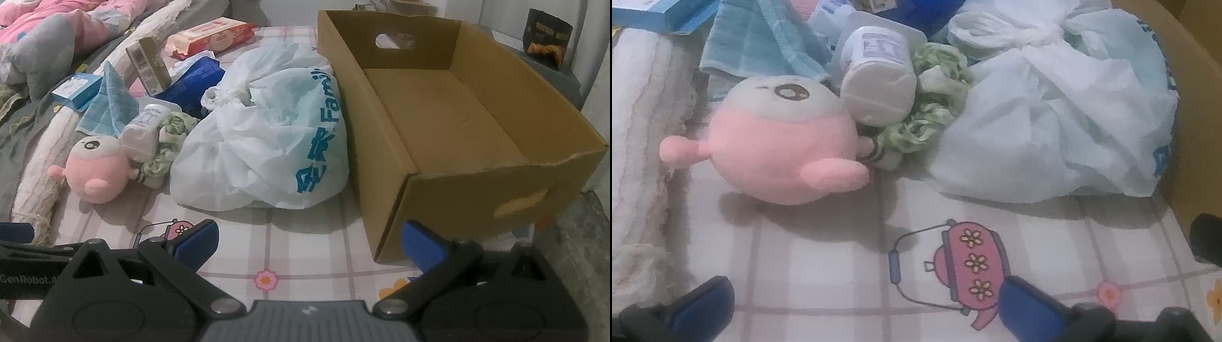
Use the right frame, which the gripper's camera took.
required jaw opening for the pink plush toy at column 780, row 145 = 72 mm
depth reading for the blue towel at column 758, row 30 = 290 mm
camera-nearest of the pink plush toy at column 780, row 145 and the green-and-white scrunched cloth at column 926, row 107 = the pink plush toy
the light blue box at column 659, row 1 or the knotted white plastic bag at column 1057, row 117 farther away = the light blue box
